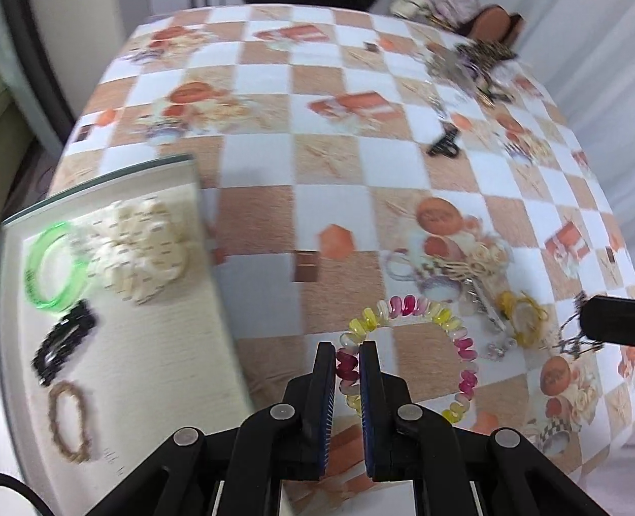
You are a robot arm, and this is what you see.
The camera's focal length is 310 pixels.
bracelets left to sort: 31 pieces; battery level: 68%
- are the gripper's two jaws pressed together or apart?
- the jaws are slightly apart, with a gap between them.
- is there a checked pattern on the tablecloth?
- yes, the tablecloth has a checked pattern.
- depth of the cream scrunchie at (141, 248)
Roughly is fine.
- 8 inches
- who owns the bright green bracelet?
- can't tell from the photo
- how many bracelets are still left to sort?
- 31 pieces
